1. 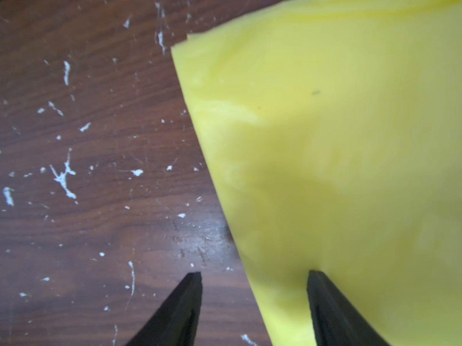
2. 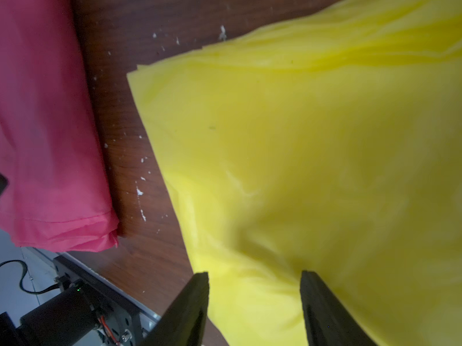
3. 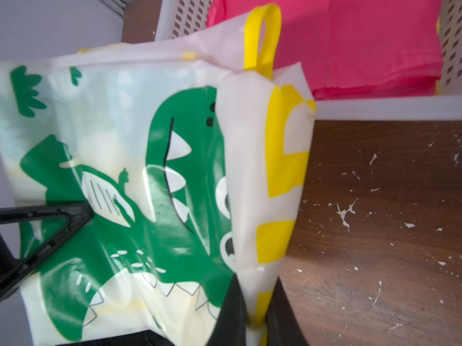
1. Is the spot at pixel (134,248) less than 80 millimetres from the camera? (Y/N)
N
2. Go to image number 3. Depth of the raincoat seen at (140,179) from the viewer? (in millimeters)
about 131 millimetres
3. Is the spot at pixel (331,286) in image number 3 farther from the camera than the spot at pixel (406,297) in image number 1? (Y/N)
Y
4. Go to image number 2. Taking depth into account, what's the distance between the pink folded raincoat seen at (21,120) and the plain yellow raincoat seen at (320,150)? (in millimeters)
about 230 millimetres
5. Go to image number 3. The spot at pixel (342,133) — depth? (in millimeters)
about 227 millimetres
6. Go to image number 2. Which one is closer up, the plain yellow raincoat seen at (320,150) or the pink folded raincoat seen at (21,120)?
the plain yellow raincoat
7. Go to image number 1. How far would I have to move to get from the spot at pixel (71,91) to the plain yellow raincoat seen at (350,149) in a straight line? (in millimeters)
about 168 millimetres
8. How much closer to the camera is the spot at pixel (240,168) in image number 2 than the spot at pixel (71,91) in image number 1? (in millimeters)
33 millimetres
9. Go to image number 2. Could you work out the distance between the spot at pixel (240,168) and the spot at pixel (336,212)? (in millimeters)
about 50 millimetres
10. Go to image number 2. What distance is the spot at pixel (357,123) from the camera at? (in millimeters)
about 79 millimetres
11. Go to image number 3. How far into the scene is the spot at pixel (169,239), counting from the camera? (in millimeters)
about 135 millimetres
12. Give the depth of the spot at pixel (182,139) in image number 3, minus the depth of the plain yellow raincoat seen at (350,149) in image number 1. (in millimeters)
20 millimetres
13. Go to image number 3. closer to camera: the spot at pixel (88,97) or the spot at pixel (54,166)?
the spot at pixel (88,97)
